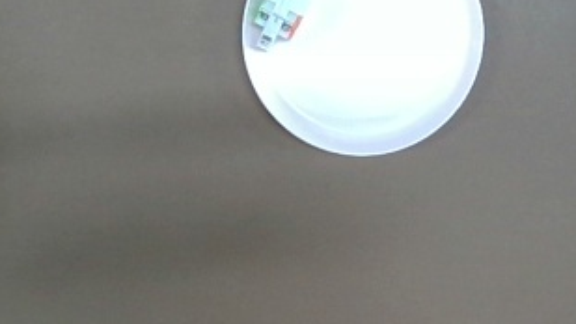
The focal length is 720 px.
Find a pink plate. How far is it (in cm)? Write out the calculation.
Pixel: (383, 71)
Edge pixels: (241, 34), (483, 34)
Apparent size = 483 - 241 = 242 px
Physical size ≈ 18.5 cm
Depth = focal length × physical size / apparent size = 720 × 18.5 / 242 = 55.0 cm
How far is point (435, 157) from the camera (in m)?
0.583
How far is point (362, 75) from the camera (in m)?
0.572
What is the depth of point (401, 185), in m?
0.588
